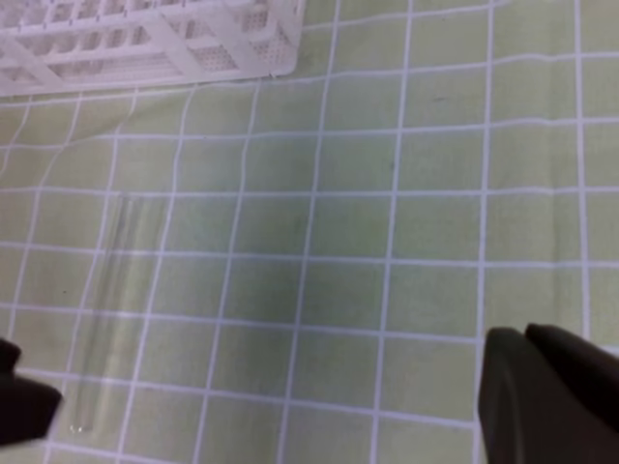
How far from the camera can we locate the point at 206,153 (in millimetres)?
377

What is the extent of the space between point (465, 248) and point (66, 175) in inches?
10.68

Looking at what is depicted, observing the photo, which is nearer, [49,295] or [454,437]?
[454,437]

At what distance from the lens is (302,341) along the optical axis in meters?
0.317

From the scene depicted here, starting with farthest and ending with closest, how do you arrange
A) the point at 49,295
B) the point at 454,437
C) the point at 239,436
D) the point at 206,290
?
the point at 49,295
the point at 206,290
the point at 239,436
the point at 454,437

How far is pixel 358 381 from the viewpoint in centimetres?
30.1

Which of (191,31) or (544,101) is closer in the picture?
(544,101)

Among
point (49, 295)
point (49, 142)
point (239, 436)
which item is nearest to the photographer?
point (239, 436)

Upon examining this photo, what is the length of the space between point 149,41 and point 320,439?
25.7cm

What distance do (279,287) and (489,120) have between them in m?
0.148

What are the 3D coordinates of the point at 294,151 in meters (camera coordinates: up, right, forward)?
(0.059, -0.003, 0.358)

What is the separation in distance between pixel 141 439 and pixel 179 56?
0.230 m

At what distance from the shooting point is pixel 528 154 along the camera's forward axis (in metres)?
0.311

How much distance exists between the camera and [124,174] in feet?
1.287

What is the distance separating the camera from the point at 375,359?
30.2 cm

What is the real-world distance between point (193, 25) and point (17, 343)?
224mm

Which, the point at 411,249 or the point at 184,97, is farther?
the point at 184,97

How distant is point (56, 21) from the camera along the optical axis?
1.192 ft

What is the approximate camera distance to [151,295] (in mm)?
355

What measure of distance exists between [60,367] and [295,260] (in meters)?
0.158

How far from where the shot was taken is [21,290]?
38.6 centimetres

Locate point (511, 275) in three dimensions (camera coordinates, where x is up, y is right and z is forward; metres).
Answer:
(-0.013, 0.105, 0.294)

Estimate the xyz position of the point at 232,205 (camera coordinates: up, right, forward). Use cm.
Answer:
(2.7, -4.1, 35.9)
